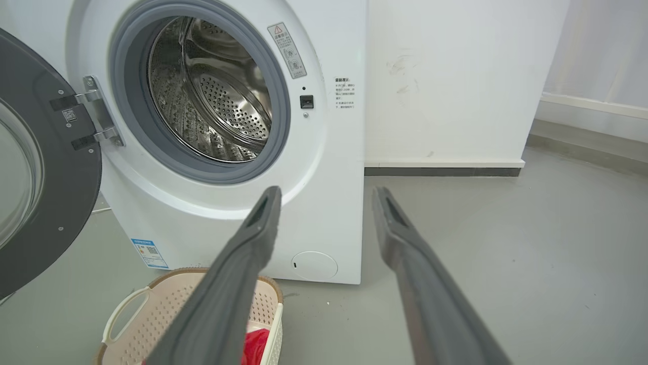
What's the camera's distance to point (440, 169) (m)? 1.066 m
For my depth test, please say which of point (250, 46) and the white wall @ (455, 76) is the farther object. the white wall @ (455, 76)
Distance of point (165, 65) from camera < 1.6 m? yes
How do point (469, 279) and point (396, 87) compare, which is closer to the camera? point (469, 279)
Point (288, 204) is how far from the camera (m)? 0.520 m
